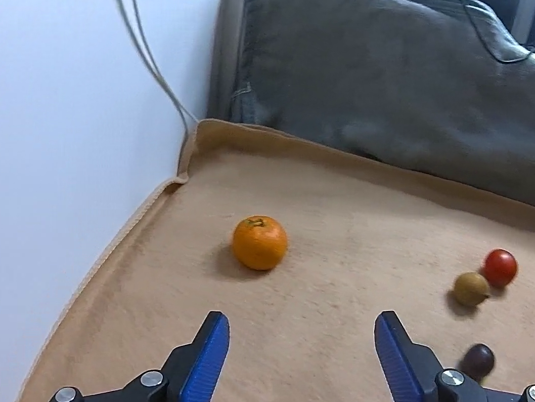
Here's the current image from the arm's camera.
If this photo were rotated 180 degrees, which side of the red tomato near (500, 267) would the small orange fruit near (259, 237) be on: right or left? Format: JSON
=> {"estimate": "right"}
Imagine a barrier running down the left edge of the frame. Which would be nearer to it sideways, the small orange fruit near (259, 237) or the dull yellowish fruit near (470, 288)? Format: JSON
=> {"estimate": "the small orange fruit"}
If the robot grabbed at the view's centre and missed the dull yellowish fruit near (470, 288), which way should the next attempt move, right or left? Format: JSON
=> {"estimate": "right"}
